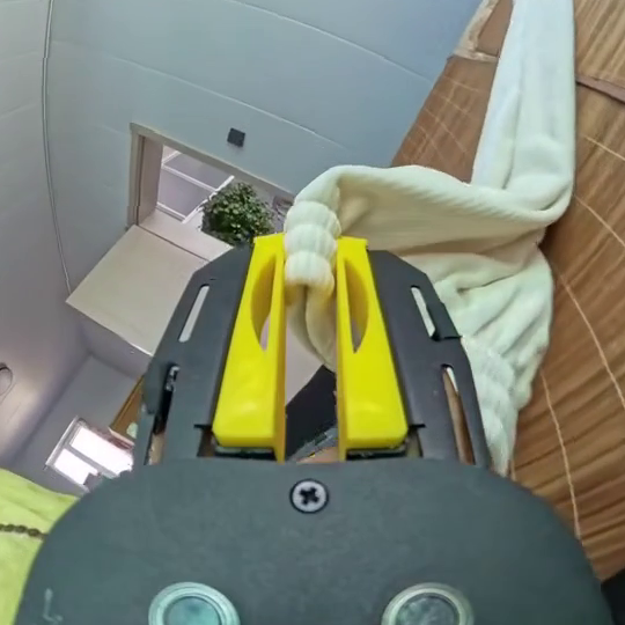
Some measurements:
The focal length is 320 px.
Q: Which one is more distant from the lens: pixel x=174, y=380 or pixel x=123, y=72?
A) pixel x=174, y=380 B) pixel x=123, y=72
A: B) pixel x=123, y=72
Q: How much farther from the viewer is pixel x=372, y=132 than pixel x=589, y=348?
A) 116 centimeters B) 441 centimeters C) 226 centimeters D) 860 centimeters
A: A) 116 centimeters
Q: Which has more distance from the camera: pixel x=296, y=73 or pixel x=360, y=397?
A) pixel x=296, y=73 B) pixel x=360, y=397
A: A) pixel x=296, y=73
